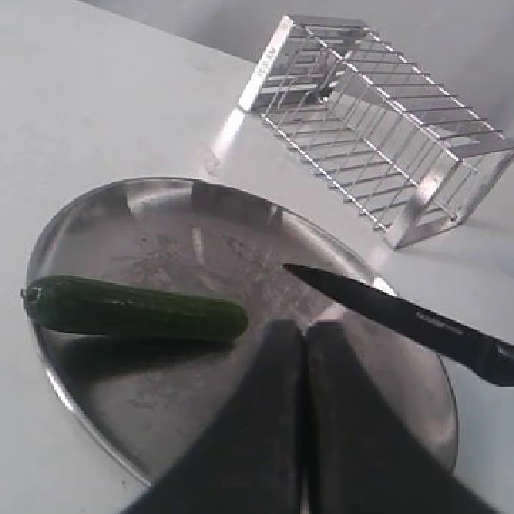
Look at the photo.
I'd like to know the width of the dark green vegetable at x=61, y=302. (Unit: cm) 2.3 cm
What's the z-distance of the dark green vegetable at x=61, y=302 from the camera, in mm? 313 mm
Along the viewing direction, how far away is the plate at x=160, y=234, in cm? 42.8 cm
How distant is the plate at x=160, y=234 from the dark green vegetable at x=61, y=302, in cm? 11.9 cm
